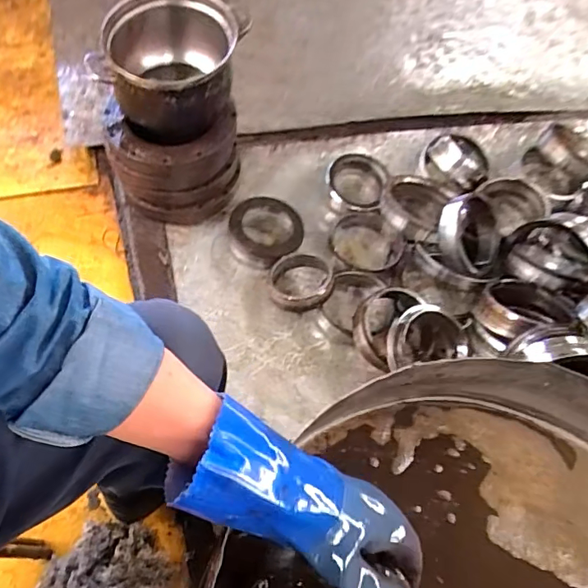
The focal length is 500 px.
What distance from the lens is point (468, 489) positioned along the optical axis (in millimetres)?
538

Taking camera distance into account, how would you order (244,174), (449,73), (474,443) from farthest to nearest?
(449,73)
(244,174)
(474,443)

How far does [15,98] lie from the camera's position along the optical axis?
1.177m

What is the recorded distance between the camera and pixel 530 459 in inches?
22.62

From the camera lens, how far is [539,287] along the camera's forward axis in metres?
0.965

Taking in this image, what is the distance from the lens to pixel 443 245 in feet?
3.267

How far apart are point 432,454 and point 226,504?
312 mm

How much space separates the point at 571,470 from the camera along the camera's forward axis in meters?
0.572

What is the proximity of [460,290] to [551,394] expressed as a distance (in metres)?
0.430

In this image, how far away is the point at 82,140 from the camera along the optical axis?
1.126 metres

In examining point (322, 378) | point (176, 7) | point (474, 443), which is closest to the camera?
point (474, 443)

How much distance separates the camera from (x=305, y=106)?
3.904ft

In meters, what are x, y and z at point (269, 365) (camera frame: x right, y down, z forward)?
(-0.047, 0.132, 0.871)

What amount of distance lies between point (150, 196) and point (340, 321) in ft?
1.397

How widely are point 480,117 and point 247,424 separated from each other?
3.655ft

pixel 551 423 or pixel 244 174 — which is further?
pixel 244 174

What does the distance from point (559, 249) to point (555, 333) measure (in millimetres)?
232

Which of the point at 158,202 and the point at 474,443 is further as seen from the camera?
the point at 158,202

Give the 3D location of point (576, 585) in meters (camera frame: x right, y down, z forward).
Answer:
(0.277, 0.293, 0.499)

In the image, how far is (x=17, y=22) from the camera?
4.410 feet

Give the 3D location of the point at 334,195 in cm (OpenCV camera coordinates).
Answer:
(6.7, -17.7, 108.3)

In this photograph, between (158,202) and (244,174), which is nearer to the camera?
(158,202)

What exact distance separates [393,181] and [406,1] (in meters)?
0.592
